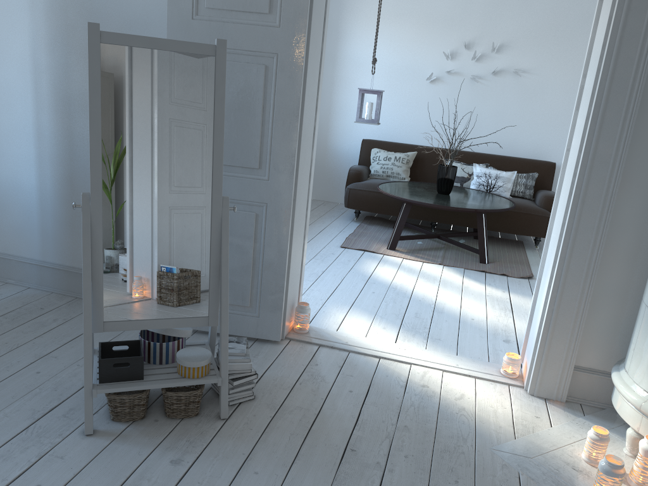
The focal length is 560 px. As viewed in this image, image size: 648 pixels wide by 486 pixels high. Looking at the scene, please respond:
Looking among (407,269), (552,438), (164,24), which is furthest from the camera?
(407,269)

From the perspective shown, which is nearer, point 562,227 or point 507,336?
point 562,227

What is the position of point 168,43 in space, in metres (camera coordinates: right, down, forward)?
(-0.57, -0.77, 2.06)

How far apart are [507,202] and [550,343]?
2770 mm

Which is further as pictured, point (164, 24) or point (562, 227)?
point (164, 24)

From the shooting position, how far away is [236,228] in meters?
2.89

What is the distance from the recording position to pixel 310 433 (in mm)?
2300

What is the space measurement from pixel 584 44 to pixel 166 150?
5.30 meters

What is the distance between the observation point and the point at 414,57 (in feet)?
20.8

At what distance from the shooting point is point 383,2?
627cm

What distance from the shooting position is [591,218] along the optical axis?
8.25 ft

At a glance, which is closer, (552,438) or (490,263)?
(552,438)

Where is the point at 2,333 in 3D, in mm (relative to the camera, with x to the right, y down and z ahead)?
(-1638, 407, 2857)

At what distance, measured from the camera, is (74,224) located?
10.8 feet

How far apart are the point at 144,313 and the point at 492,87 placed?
516cm

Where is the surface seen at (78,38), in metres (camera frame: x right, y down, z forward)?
(-1.31, -1.14, 2.99)

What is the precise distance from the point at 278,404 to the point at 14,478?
40.6 inches

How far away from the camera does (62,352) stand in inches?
108

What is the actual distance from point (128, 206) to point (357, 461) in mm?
1310

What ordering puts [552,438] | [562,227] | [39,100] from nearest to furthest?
[552,438] → [562,227] → [39,100]

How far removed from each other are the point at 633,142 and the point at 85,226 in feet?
7.52

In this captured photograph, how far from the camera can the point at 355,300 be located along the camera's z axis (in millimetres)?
3841

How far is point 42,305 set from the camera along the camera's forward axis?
3219 millimetres
